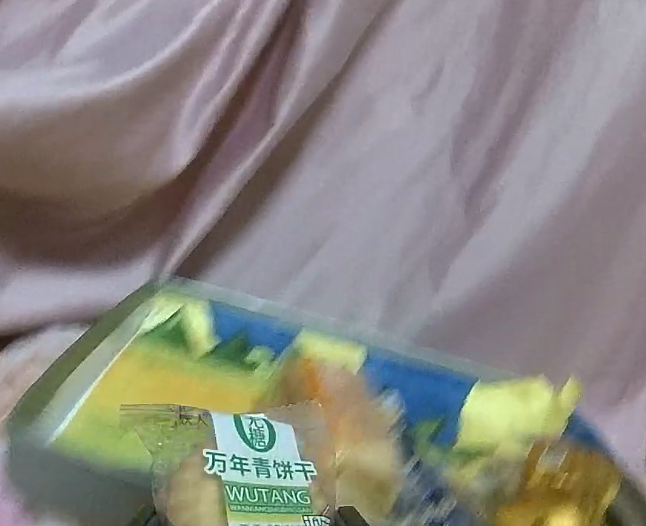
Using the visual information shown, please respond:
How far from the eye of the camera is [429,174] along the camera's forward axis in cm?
54.0

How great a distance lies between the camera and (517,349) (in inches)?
22.53

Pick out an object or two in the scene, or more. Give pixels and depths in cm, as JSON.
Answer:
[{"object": "open box", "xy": [82, 406], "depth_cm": 27.7}, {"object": "bunched pink satin duvet", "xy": [319, 122], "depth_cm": 54.4}]

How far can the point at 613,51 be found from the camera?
1.579 ft

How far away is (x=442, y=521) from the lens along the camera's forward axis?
0.22m

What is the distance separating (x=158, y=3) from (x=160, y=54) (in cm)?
8.7

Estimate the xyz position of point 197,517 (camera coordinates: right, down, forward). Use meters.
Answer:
(-0.029, 0.058, 0.121)

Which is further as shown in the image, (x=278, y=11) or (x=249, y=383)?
(x=278, y=11)

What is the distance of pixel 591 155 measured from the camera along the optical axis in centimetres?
50.3

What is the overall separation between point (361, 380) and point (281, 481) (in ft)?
0.55

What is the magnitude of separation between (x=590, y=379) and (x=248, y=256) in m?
0.41

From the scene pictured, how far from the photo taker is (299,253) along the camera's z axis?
0.54 m

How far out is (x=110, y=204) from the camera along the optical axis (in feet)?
1.23

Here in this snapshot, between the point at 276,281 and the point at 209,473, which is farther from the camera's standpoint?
the point at 276,281

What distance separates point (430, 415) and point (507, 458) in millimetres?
91

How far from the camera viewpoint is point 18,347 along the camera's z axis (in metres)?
0.33

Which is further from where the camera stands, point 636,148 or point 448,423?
point 636,148

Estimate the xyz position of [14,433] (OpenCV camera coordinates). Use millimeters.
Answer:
(-117, 61, 188)
